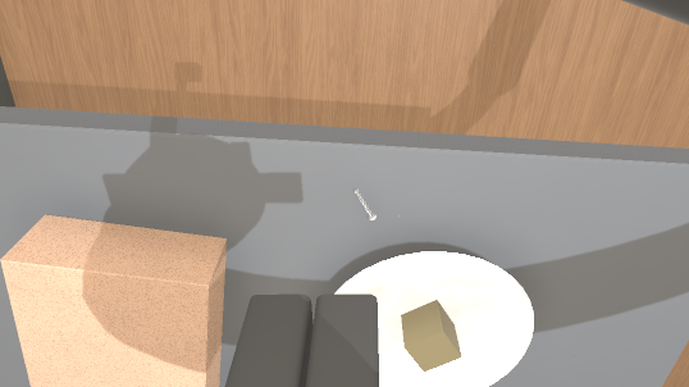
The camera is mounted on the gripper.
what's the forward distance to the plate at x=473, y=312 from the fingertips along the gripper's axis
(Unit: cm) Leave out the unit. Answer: 21.8
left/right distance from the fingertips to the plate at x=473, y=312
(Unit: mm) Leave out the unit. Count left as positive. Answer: -96
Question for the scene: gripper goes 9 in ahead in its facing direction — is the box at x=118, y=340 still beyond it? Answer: nope
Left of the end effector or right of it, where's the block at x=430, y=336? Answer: right
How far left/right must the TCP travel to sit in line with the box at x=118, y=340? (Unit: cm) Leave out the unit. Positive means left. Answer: 16.4
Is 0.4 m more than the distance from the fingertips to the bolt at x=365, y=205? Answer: yep
